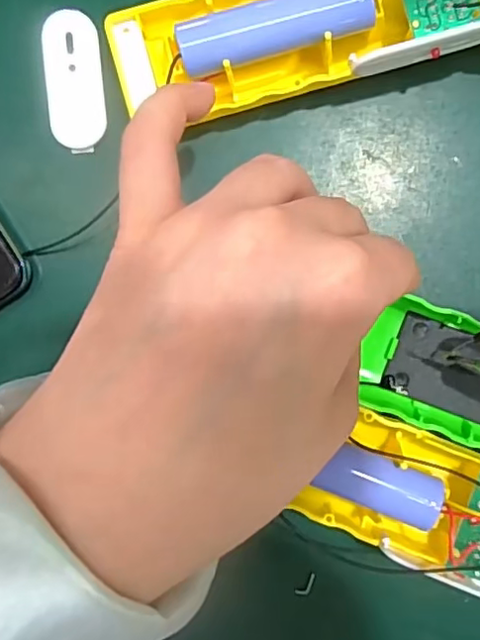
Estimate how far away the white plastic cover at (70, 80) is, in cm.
21.2
